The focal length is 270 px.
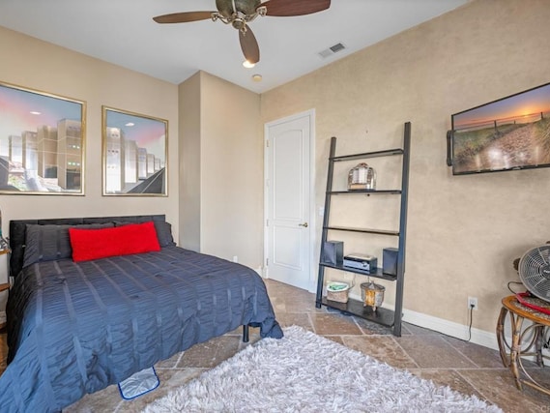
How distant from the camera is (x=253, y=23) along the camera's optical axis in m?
2.57

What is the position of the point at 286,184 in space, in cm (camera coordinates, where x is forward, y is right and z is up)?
(384, 16, 32)

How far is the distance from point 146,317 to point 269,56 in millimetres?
2989

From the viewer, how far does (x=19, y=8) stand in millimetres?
2268

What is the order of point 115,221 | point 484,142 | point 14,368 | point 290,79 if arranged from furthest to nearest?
point 290,79, point 115,221, point 484,142, point 14,368

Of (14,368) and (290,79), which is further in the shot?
(290,79)

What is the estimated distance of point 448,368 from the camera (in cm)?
200

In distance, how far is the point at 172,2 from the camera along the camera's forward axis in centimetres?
227

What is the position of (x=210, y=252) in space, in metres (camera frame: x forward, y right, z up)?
(3.54, -0.88, -0.62)

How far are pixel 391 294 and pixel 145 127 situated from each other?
11.9 ft

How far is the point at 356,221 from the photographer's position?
10.3ft

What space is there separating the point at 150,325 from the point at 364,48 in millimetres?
3372

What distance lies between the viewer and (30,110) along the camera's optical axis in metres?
2.62

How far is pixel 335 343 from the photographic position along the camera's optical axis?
2253 millimetres

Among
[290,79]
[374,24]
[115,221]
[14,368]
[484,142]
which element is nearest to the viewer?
[14,368]

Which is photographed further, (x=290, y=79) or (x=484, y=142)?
(x=290, y=79)

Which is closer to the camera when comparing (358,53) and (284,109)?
(358,53)

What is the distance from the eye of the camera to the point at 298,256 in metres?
3.74

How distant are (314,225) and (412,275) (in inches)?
49.2

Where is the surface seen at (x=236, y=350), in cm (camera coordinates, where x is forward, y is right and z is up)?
(214, -32, -116)

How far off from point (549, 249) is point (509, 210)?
548mm

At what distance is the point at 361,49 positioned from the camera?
3.06m

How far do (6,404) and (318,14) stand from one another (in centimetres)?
335
